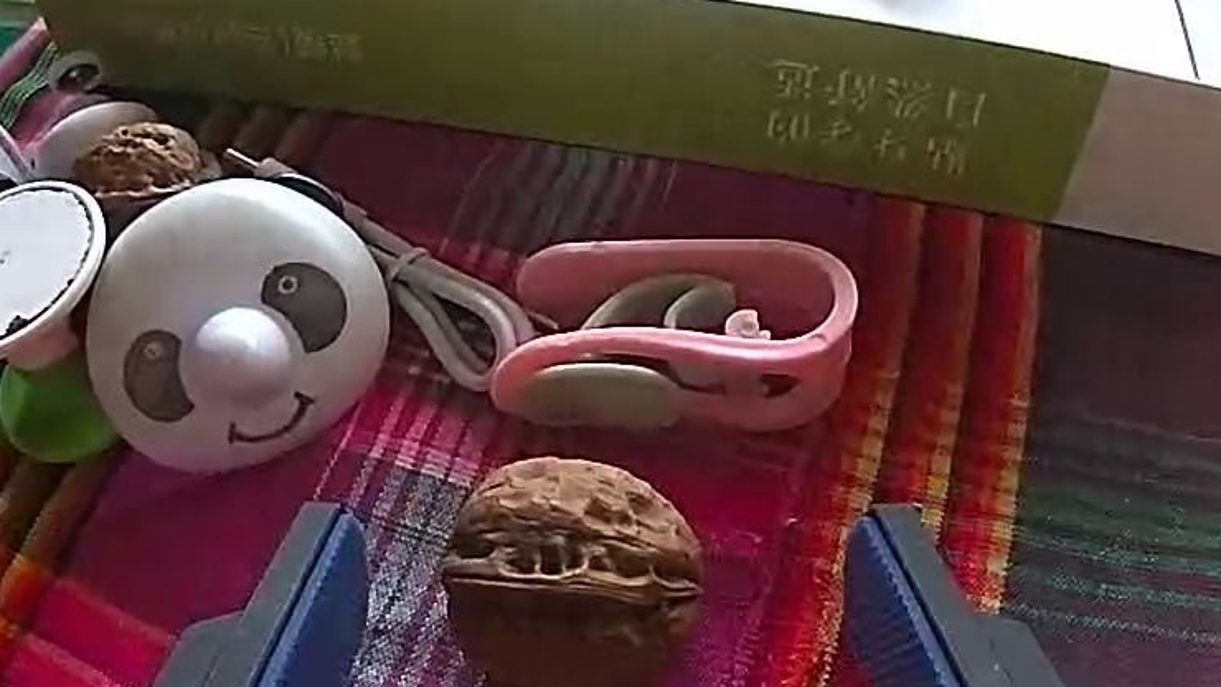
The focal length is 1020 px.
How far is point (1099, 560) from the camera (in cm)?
12.5
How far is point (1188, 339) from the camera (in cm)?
14.5
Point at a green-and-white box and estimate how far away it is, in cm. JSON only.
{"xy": [573, 63], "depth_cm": 16.6}
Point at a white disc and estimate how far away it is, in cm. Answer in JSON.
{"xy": [12, 274], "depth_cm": 12.9}
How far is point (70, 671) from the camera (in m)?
0.123
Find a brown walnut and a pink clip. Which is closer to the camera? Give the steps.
Brown walnut: at (573, 600), depth ≈ 10.8 cm
Pink clip: at (688, 327), depth ≈ 14.1 cm
Comparison: 10.8 < 14.1
Closer: brown walnut
